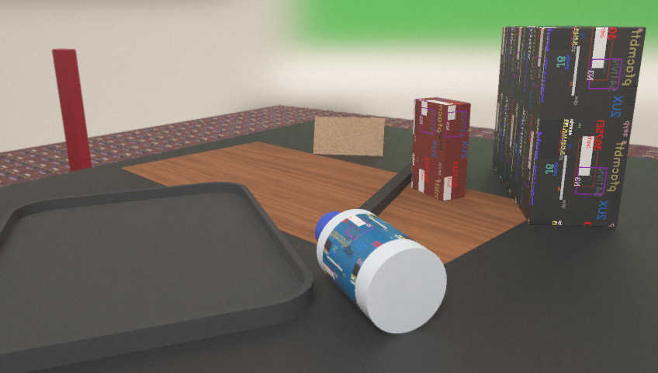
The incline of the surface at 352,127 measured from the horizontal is 71 deg.
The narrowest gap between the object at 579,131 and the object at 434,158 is 5cm.
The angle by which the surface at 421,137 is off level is 90 deg.
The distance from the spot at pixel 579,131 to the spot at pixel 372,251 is 26cm.
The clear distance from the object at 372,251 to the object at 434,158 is 17cm.
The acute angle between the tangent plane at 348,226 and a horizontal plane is 28 deg.
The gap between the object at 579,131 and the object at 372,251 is 17cm.
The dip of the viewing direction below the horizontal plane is 17 deg.
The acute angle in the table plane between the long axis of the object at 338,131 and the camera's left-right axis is 11 deg.
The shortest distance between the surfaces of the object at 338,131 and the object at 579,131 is 15cm.
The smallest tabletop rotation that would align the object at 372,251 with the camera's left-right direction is 67 deg.
